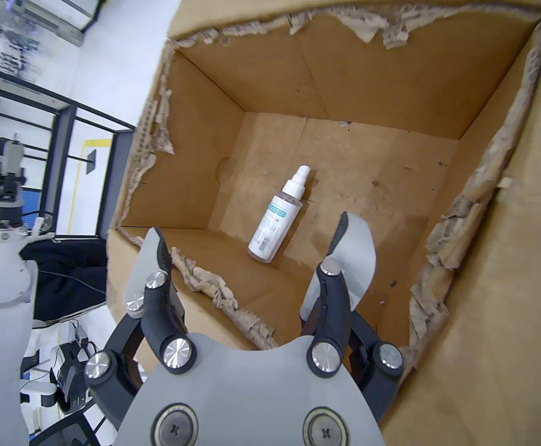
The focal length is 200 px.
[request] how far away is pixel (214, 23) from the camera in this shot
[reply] Maybe 0.17 m.
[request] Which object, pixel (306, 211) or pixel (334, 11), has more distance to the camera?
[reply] pixel (306, 211)
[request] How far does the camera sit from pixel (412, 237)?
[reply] The depth is 0.21 m.
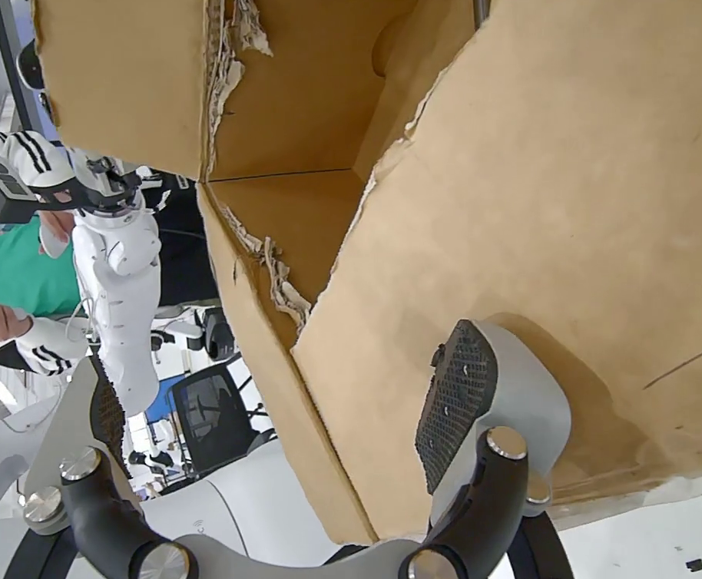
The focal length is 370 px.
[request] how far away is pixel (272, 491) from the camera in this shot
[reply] Maybe 0.45 m.
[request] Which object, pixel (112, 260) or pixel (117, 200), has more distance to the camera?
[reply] pixel (112, 260)
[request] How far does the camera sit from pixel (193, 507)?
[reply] The depth is 0.43 m.
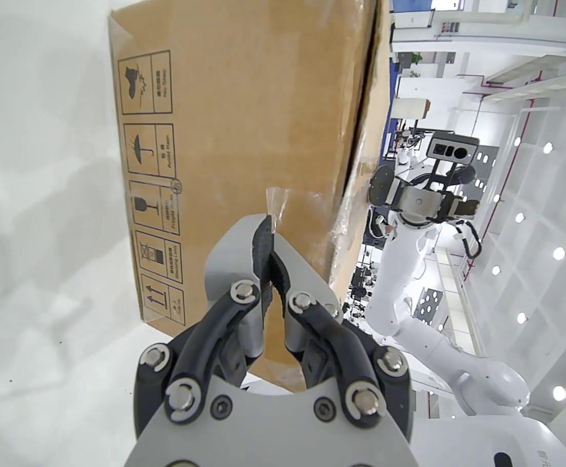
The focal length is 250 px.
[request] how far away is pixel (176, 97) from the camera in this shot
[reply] Maybe 0.14 m.
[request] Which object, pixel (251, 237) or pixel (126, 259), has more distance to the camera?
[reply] pixel (126, 259)
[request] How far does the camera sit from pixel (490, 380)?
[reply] The depth is 0.50 m.
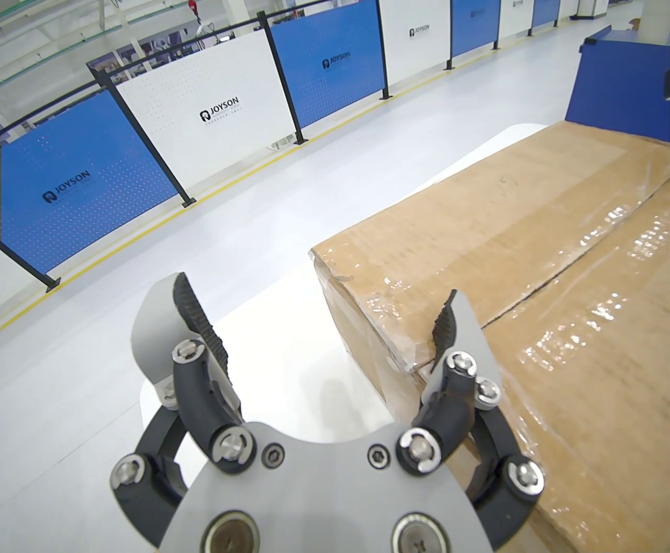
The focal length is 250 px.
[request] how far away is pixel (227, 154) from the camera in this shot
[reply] Maybe 2.35 m.
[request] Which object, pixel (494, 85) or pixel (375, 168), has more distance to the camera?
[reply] pixel (494, 85)
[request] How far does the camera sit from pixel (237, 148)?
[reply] The depth is 2.37 m.
